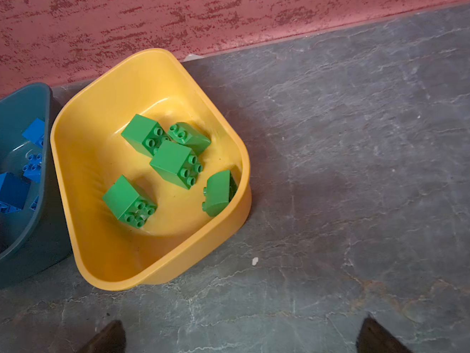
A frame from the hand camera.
Keeping the gripper fixed, to line up with it the green brick at (x=132, y=207) would have to be pushed in this view to the right.
If the robot picked up the green brick at (x=132, y=207), it would carry it to the blue brick at (x=4, y=193) by moving it to the left in the frame.
In order to be centred horizontally, the yellow tub at (x=125, y=257) would have to be shifted to the right.
Along the image's vertical axis, the yellow tub at (x=125, y=257) is displaced from the blue brick at (x=4, y=193) in this direction: down.
